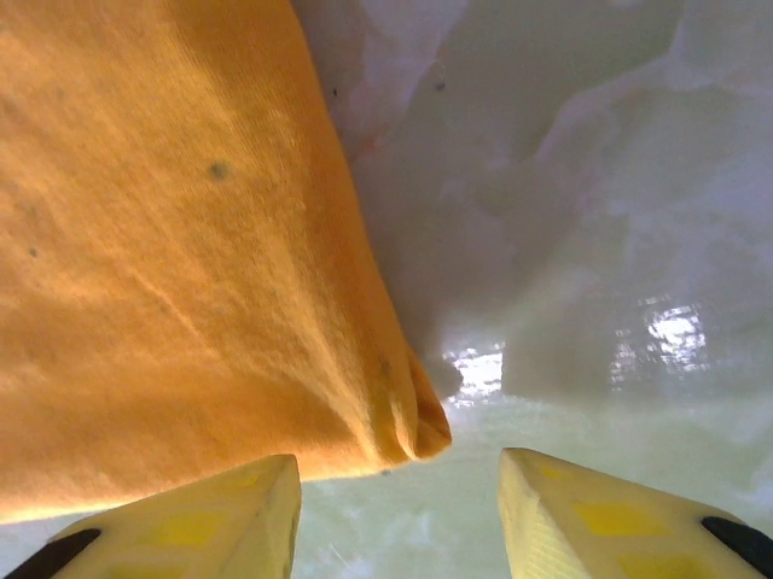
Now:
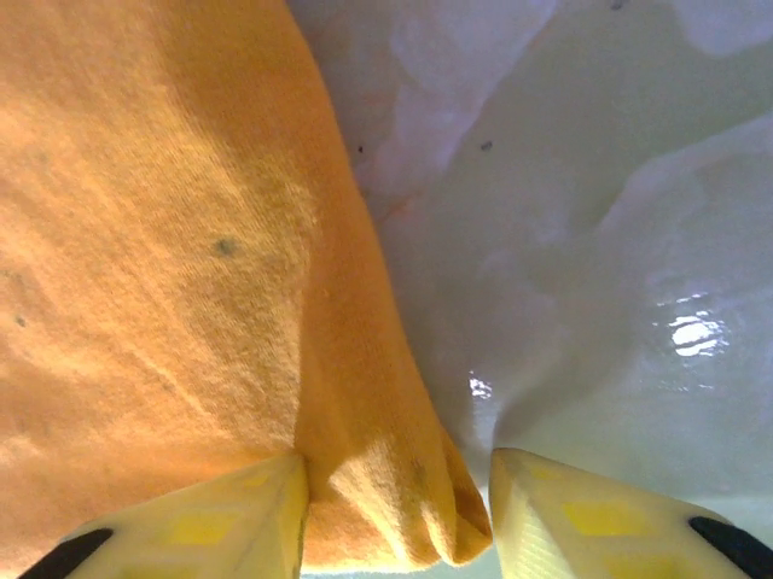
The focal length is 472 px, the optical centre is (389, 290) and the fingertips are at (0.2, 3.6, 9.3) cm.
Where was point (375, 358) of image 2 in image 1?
[345, 261]
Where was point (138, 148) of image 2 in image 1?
[144, 81]
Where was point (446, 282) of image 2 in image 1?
[409, 209]
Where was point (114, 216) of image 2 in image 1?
[121, 145]
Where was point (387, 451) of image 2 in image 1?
[357, 345]
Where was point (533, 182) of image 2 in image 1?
[479, 117]
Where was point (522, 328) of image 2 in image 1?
[474, 248]
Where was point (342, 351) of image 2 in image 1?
[317, 256]
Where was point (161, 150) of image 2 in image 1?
[163, 81]
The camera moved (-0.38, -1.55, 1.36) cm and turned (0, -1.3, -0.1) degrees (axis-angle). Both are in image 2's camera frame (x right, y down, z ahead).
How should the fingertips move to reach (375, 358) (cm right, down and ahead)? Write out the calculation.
In image 1: (345, 261)
Lens distortion: small
Without the rotation = (345, 261) rotated by (0, 1.3, 0.1) degrees = (356, 261)
Parallax in y = 261 − 358 = -97 px
Pixels from centre = 261 − 290 = -29 px
Depth = (focal length × move down − pixels from centre × move ahead) ÷ parallax = (472 × (-1.55) − (-29) × 1.36) ÷ (-97) = (-731.6 − (-39.44)) ÷ (-97) = -692.16 ÷ (-97) = 7.1 cm
Right of the camera = (x − centre x) × depth ÷ focal length = (375 − 389) × 7.1 ÷ 472 = -0.2 cm
Down from the camera = (y − centre y) × depth ÷ focal length = (358 − 290) × 7.1 ÷ 472 = 1.0 cm
Offset = (right, down, depth) − fingertips = (-0.2, 1.0, 7.1) − (0.2, 3.6, 9.3) = (-0.4, -2.6, -2.2) cm
Would the fingertips close on that exact spot? no
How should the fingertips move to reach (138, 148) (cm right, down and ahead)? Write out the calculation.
In image 1: (144, 81)
Lens distortion: small
Without the rotation = (144, 81) rotated by (0, 1.3, 0.1) degrees = (158, 83)
Parallax in y = 83 − 148 = -65 px
Pixels from centre = 83 − 290 = -207 px
Depth = (focal length × move down − pixels from centre × move ahead) ÷ parallax = (472 × (-1.55) − (-207) × 1.36) ÷ (-65) = (-731.6 − (-281.52)) ÷ (-65) = -450.08 ÷ (-65) = 6.9 cm
Right of the camera = (x − centre x) × depth ÷ focal length = (138 − 389) × 6.9 ÷ 472 = -3.7 cm
Down from the camera = (y − centre y) × depth ÷ focal length = (148 − 290) × 6.9 ÷ 472 = -2.1 cm
Offset = (right, down, depth) − fingertips = (-3.7, -2.1, 6.9) − (0.2, 3.6, 9.3) = (-3.9, -5.7, -2.4) cm
Would the fingertips close on that exact spot? no
